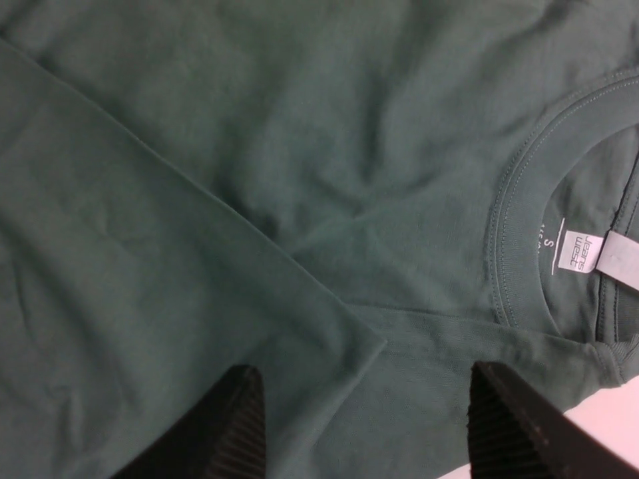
(1) Estimate the camera's range to the white neck label at (636, 270). Reply in plain English.
Solution: It's about 30.2 cm away.
(2) Check: the spot at (387, 287) nearer than 10 cm to camera?
Solution: No
(3) Range to the spot at (231, 50)? Reply in plain English.
Solution: The spot at (231, 50) sits about 28.9 cm away.
(4) How far off is the spot at (374, 72) from whoever took this picture? Reply in plain English.
Solution: Estimated at 29.7 cm.
